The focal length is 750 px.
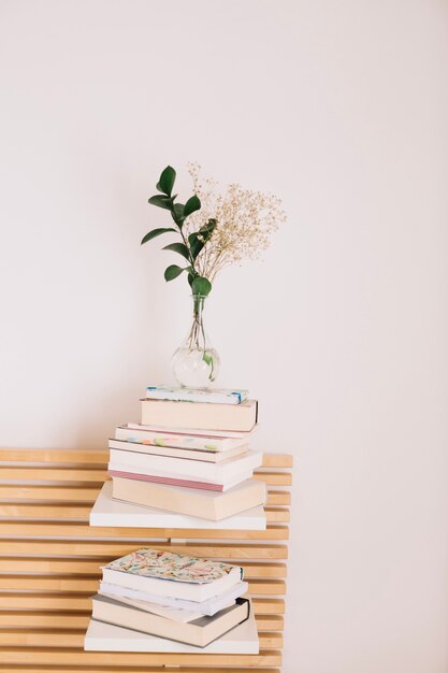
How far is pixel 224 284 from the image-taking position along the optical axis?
2.05m

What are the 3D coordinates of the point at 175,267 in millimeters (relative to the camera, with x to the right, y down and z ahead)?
(-114, -163, 1765)

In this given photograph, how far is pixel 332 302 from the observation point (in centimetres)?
207

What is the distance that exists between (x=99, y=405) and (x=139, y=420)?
117 millimetres

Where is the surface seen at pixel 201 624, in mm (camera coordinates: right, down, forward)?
(-47, 602, 1570)

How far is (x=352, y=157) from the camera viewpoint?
208 centimetres

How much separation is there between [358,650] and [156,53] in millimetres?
1730

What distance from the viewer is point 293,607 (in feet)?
6.72

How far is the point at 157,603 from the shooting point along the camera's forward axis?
1621mm

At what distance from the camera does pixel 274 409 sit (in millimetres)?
2059

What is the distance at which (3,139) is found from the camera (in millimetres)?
2035

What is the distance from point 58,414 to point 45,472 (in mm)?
164

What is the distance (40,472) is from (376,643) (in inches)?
40.4

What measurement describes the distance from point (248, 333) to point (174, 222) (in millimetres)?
390

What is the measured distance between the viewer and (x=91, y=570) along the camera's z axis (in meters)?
1.95

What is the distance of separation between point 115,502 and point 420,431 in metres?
0.88

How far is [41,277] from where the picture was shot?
2039 millimetres

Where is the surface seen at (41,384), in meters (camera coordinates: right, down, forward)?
(-0.50, 0.13, 2.04)
